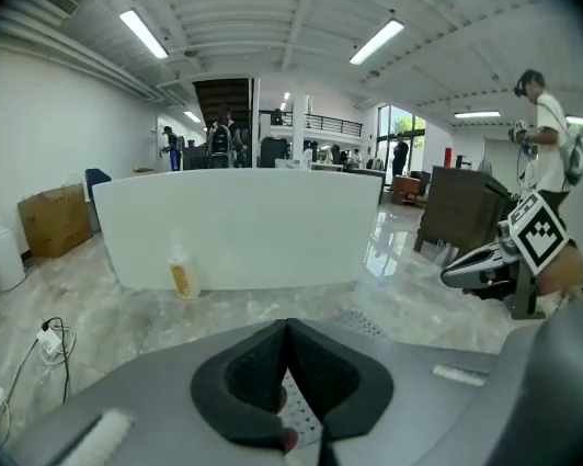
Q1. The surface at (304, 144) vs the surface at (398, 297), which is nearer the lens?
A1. The closer one is the surface at (398, 297).

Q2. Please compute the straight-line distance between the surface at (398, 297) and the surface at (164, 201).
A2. Roughly 118.5 cm.

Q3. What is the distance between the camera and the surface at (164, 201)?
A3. About 56.8 cm.

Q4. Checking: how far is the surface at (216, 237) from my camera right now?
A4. About 66.3 cm from the camera.

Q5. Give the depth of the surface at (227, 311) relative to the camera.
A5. About 63.8 cm from the camera.

